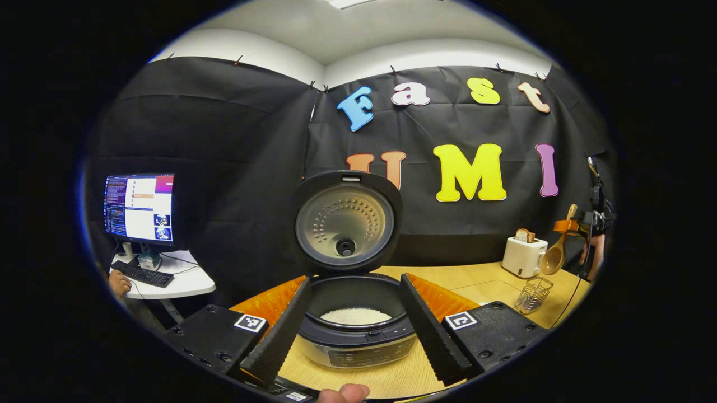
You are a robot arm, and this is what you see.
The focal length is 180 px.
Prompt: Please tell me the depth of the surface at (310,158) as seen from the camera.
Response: 100.3 centimetres

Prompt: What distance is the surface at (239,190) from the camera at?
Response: 75.3 centimetres

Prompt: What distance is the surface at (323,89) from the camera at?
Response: 105.8 centimetres

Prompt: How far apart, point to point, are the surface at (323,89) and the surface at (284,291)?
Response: 142.4 centimetres

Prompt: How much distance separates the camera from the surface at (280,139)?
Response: 89.3 centimetres

